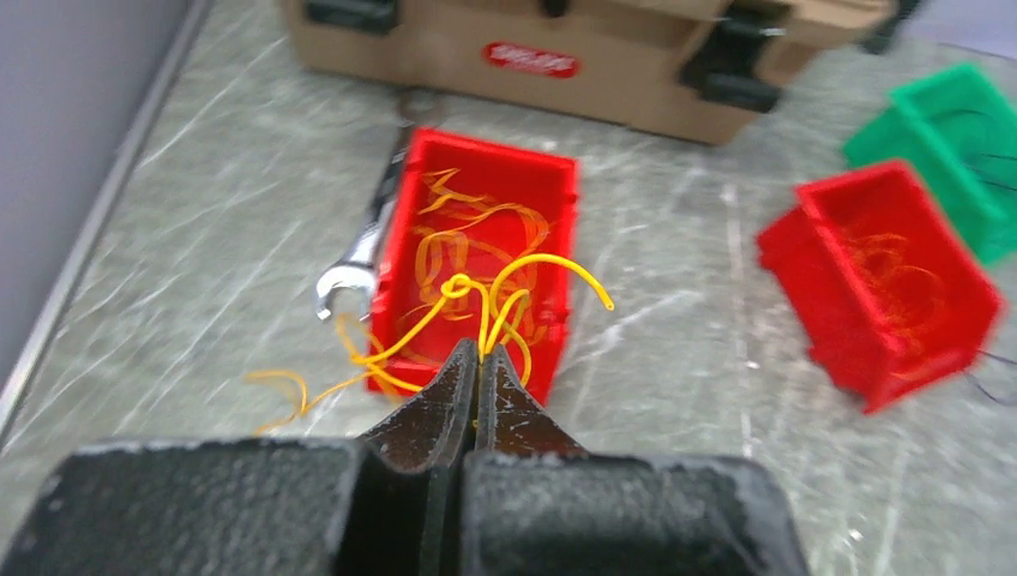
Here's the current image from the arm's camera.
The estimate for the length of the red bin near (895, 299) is 19.1 cm.
